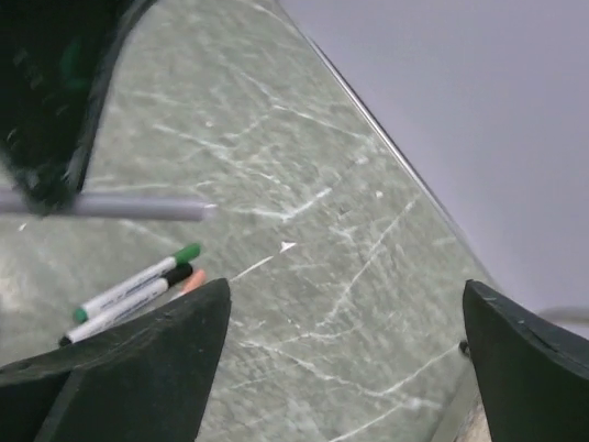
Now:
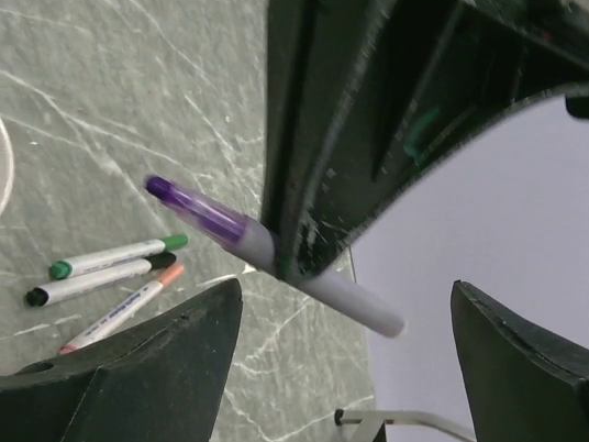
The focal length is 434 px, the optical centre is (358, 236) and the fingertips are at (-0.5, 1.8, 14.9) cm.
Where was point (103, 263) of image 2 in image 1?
[117, 295]
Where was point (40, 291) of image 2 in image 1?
[65, 337]
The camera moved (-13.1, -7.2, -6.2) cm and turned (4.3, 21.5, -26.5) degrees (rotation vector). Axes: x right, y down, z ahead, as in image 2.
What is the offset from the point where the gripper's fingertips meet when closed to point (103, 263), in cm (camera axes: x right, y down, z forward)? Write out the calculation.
In image 1: (117, 295)
Lens distortion: small
Without the rotation = (117, 295) rotated by (-4.3, -21.5, 26.5) degrees = (-176, 151)
Disparity in x = -176 − 103 = -279 px
Pixels from centre = -176 − 358 = -534 px
Depth = (focal length × move right − pixels from centre × move ahead) / disparity = (434 × (-13.1) − (-534) × (-6.2)) / (-279) = (-5685.4 − 3310.8) / (-279) = -8996.2 / (-279) = 32.2 cm
Right of the camera ≈ -19.1 cm
Down from the camera ≈ 2.0 cm
From the fingertips = (right, down, depth) − fingertips = (-19.1, 2.0, 32.2) − (-0.5, 1.8, 14.9) = (-18.6, 0.2, 17.3) cm
Between the fingers? no
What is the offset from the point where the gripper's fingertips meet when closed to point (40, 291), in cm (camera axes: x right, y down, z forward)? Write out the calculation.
In image 1: (65, 337)
Lens distortion: small
Without the rotation = (65, 337) rotated by (-4.3, -21.5, 26.5) degrees = (-311, 165)
Disparity in x = -311 − 40 = -351 px
Pixels from centre = -311 − 358 = -669 px
Depth = (focal length × move right − pixels from centre × move ahead) / disparity = (434 × (-13.1) − (-669) × (-6.2)) / (-351) = (-5685.4 − 4147.8) / (-351) = -9833.2 / (-351) = 28.0 cm
Right of the camera ≈ -20.9 cm
Down from the camera ≈ 3.7 cm
From the fingertips = (right, down, depth) − fingertips = (-20.9, 3.7, 28.0) − (-0.5, 1.8, 14.9) = (-20.4, 1.9, 13.1) cm
Between the fingers? no
